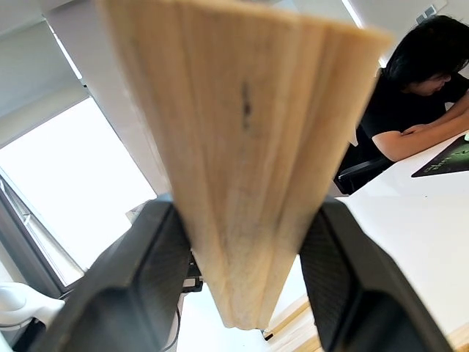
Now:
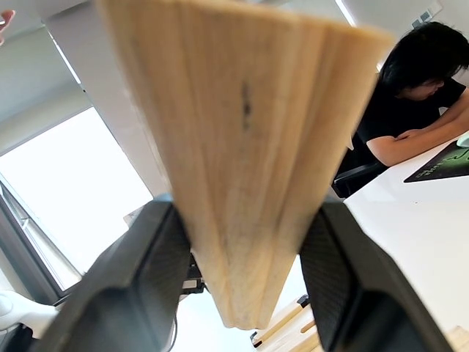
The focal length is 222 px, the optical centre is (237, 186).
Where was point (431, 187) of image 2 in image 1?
[441, 181]
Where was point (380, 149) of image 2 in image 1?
[386, 145]
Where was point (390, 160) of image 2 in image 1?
[396, 155]
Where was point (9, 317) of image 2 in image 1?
[22, 312]
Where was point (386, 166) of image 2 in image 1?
[392, 162]
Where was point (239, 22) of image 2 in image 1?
on the gripper
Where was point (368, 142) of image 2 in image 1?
[373, 137]
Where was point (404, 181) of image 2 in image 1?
[412, 176]
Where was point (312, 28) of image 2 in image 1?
on the gripper
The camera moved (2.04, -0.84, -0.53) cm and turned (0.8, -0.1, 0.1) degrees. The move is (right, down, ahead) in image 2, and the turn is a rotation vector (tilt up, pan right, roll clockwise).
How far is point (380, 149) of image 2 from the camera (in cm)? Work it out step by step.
Match in image 1: (386, 145)
Lens distortion: small
Corrected for the turn = (386, 145) rotated by (-0.8, 0.1, -0.1) degrees = (386, 148)
Shift in x = 386 - 380 = 6 px, too small to triangulate
Estimated depth: about 90.6 cm
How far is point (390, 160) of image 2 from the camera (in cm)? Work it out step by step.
Match in image 1: (396, 155)
Lens distortion: small
Corrected for the turn = (396, 155) rotated by (-0.8, 0.1, -0.1) degrees = (396, 158)
Shift in x = 396 - 390 = 6 px, too small to triangulate
Estimated depth: about 88.7 cm
